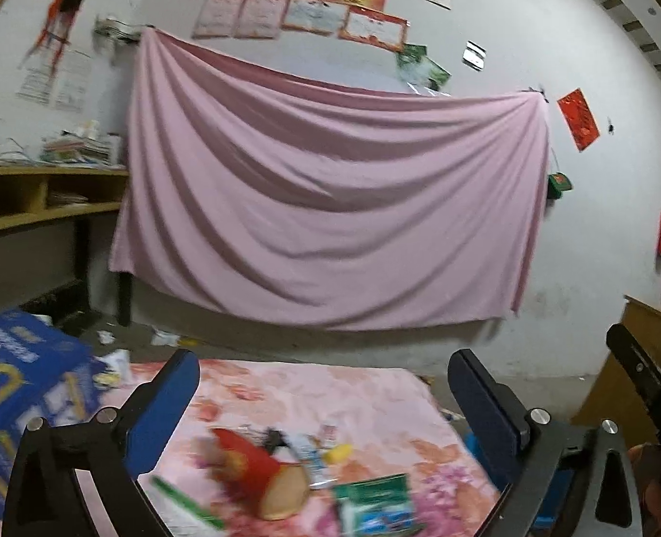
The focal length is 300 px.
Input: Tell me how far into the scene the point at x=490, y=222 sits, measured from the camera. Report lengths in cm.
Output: 113.6
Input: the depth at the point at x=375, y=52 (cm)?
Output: 100.7
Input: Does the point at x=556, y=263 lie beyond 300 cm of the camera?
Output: No
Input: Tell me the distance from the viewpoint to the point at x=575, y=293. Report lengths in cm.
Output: 133.1
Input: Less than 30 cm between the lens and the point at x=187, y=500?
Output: Yes
